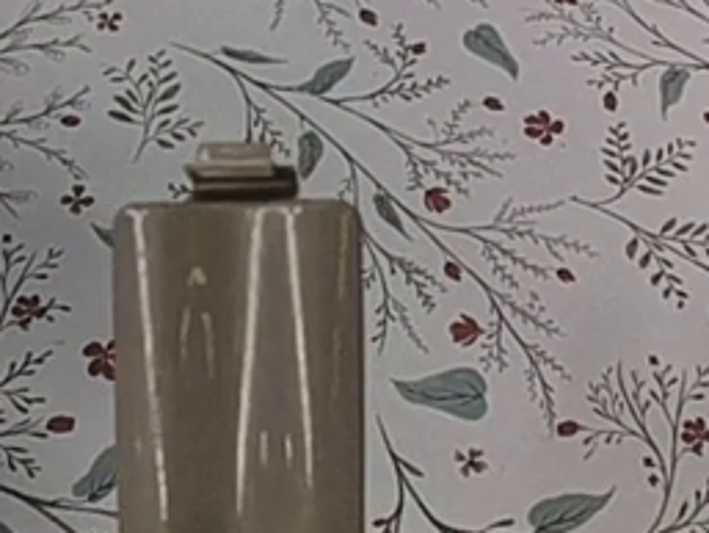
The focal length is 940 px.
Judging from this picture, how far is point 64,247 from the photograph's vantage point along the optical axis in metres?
0.347

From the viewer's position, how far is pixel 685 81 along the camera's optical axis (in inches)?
16.13

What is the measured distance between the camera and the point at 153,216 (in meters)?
0.086

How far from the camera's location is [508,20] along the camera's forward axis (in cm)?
41.7

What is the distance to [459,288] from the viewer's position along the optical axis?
1.160 feet

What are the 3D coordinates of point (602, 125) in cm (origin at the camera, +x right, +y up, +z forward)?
(10.8, 5.8, 39.4)

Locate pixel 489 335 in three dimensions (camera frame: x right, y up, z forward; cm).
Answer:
(5.0, -2.6, 34.7)

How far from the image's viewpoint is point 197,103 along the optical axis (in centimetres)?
38.2

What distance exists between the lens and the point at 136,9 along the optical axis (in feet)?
1.321

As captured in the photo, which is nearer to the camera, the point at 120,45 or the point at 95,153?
the point at 95,153

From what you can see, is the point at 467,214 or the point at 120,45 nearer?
the point at 467,214

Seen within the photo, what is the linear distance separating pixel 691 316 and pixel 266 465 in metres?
0.305

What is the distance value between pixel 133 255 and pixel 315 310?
0.058 ft

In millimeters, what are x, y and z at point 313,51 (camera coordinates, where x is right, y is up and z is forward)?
(-17, 93, 399)

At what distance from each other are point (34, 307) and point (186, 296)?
0.269m

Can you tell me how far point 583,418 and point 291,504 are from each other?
0.266 m

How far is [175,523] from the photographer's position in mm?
86

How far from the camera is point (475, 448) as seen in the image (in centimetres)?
32.6

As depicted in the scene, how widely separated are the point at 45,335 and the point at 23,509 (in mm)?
65
